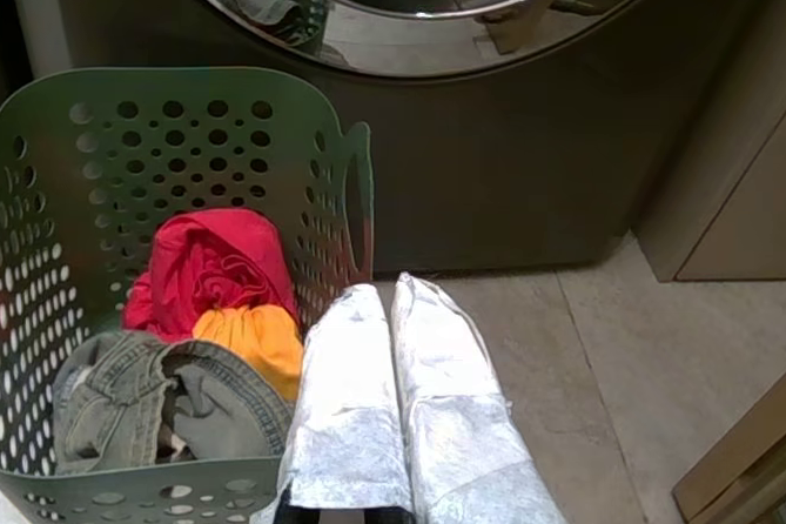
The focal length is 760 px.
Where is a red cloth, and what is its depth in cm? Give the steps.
Position in the image: (214, 253)
Edges: (190, 214), (209, 309)
Span in pixels = sqrt((209 - 190)^2 + (309 - 214)^2) = 97 px
True span ≈ 9.9 cm
Depth = focal length * true span / span in pixels = 760 * 9.9 / 97 = 77.6 cm
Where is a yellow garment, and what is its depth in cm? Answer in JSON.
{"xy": [252, 331], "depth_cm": 75.0}
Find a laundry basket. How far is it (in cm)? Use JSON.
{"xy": [126, 147], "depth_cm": 72.0}
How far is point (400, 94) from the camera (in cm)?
73.0
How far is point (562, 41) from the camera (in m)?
0.693
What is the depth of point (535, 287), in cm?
99.5
